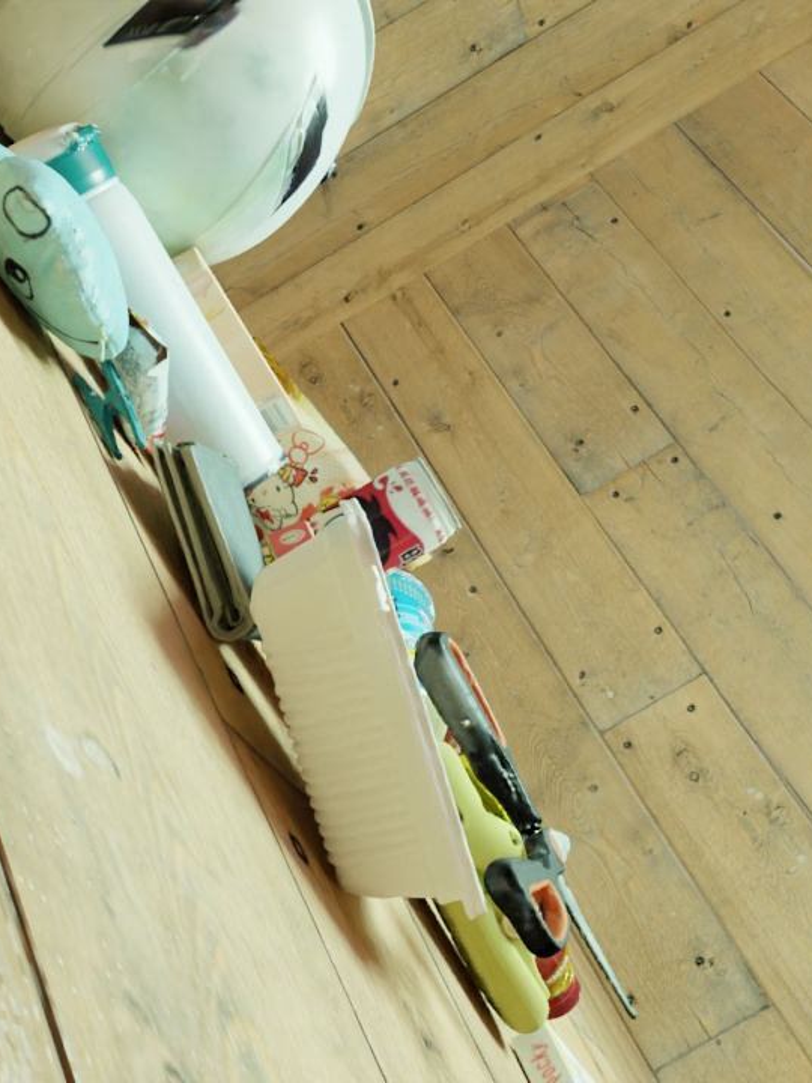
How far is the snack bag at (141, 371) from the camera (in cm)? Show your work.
Edges: (145, 321), (145, 445)
Physical size parallel to the image plane ≈ 6.4 cm
Size in the image = 445 - 321 = 124 px
Focal length ≈ 1380 px
Distance from the camera = focal length · physical size / size in the image = 1380 · 6.4 / 124 = 71.2 cm
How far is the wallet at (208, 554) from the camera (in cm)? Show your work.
Edges: (186, 442), (251, 640)
Physical size parallel to the image plane ≈ 10.5 cm
Size in the image = √((251 - 186)² + (640 - 442)²) = 208 px
Distance from the camera = focal length · physical size / size in the image = 1380 · 10.5 / 208 = 69.7 cm
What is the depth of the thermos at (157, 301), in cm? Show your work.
Edges: (43, 130), (250, 488)
Physical size parallel to the image plane ≈ 23.2 cm
Size in the image = √((250 - 43)² + (488 - 130)²) = 414 px
Distance from the camera = focal length · physical size / size in the image = 1380 · 23.2 / 414 = 77.3 cm
